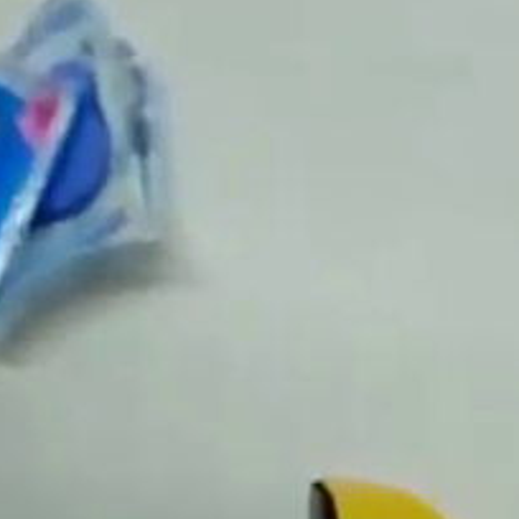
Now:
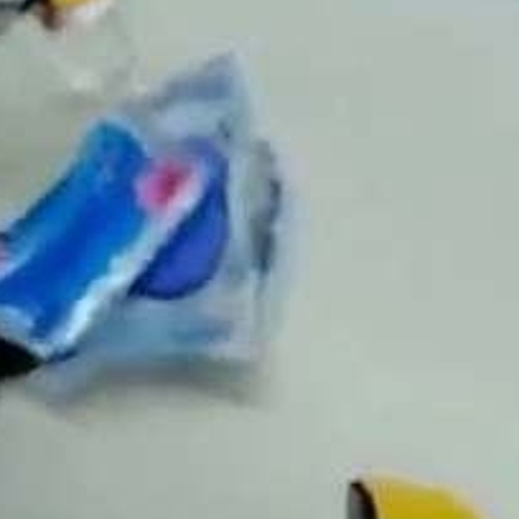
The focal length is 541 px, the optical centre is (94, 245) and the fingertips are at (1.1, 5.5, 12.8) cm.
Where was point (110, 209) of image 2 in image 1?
out of view
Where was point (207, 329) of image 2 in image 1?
[105, 224]
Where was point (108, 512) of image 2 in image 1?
[74, 433]
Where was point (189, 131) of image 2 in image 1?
[55, 60]
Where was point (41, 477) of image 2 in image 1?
[10, 424]
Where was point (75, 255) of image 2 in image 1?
out of view
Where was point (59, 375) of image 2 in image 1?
out of view
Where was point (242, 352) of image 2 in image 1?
[142, 232]
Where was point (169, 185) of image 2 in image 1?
[45, 115]
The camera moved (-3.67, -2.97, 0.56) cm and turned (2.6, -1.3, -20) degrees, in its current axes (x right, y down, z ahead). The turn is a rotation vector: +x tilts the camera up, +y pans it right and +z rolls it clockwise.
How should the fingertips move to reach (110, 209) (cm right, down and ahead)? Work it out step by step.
In image 1: out of view, so can't triangulate
Depth by eye ≈ 28.5 cm
Right of the camera = (x − centre x) × depth / focal length = (110 − 94) × 28.5 / 541 = 0.8 cm
Down from the camera = (y − centre y) × depth / focal length = (209 − 245) × 28.5 / 541 = -1.9 cm
Offset = (right, down, depth) − fingertips = (0.8, -1.9, 28.5) − (1.1, 5.5, 12.8) = (-0.3, -7.4, 15.7) cm
If I closed now, would that point be between the fingertips? no
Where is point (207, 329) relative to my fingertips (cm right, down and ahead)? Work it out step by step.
In image 1: (105, 224)
Lens distortion: small
With the camera's turn undone = (105, 224) rotated by (-2.6, 1.3, 20) degrees = (119, 255)
Disparity in x = 119 − 207 = -88 px
Pixels from centre = 119 − 94 = 25 px
Depth = (focal length × move right − pixels from centre × move ahead) / disparity = (541 × (-3.67) − 25 × 0.56) / (-88) = (-1985.47 − 14) / (-88) = -1999.47 / (-88) = 22.7 cm
Right of the camera ≈ 4.9 cm
Down from the camera ≈ 3.6 cm
Offset = (right, down, depth) − fingertips = (4.9, 3.6, 22.7) − (1.1, 5.5, 12.8) = (3.8, -1.9, 9.9) cm
If I closed now, would that point be between the fingertips? no
